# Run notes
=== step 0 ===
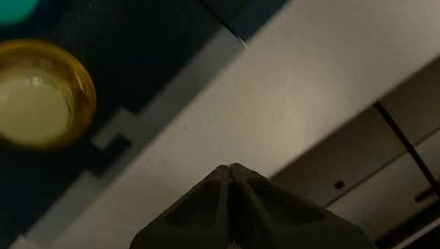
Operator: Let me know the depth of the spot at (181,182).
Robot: Approx. 25.4 cm
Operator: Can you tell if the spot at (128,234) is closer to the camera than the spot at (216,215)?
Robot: Nope
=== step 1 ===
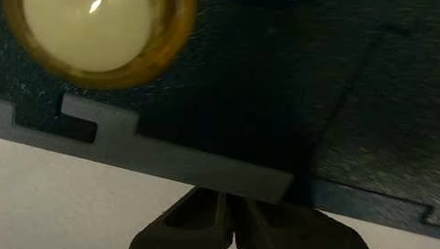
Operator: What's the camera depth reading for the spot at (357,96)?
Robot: Approx. 8.7 cm
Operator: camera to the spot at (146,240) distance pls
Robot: Approx. 8.2 cm
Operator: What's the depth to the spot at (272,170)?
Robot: Approx. 9.8 cm
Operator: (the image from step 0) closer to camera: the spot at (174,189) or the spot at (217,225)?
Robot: The spot at (217,225)
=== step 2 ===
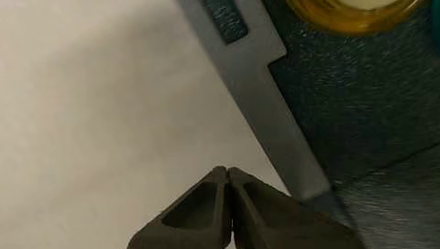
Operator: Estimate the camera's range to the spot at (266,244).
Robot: Approx. 8.2 cm
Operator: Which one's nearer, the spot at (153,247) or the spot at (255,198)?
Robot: The spot at (153,247)
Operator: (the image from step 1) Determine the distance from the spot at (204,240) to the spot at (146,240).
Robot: Approx. 1.2 cm
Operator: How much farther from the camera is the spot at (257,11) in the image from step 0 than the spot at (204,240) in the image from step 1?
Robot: 3.6 cm
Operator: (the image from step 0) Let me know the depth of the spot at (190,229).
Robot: Approx. 8.8 cm
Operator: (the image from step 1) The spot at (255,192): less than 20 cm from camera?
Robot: Yep
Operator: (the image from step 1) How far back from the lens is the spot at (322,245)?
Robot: Approx. 8.1 cm
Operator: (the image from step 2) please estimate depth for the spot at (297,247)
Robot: Approx. 8.1 cm
